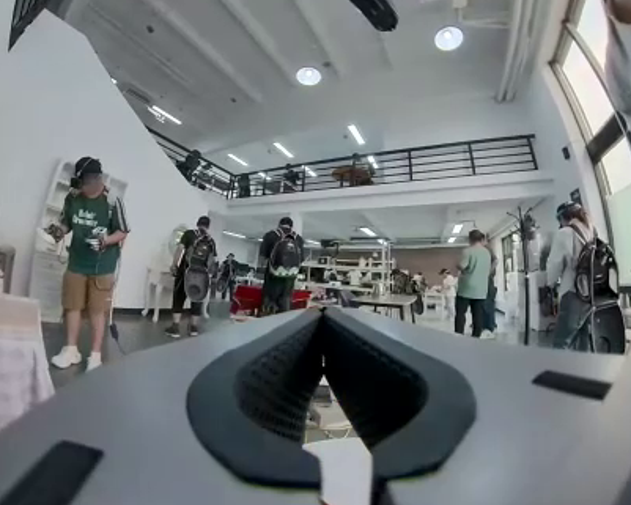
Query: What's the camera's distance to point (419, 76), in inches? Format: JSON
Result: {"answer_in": 160.7}
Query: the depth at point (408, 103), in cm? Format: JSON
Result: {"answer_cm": 445.1}
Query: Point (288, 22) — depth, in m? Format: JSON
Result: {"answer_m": 3.260}
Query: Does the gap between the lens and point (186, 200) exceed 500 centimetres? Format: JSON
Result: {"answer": false}
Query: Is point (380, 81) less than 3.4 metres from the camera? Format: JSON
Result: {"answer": false}
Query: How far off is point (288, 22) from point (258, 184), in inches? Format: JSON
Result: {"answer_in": 162.1}
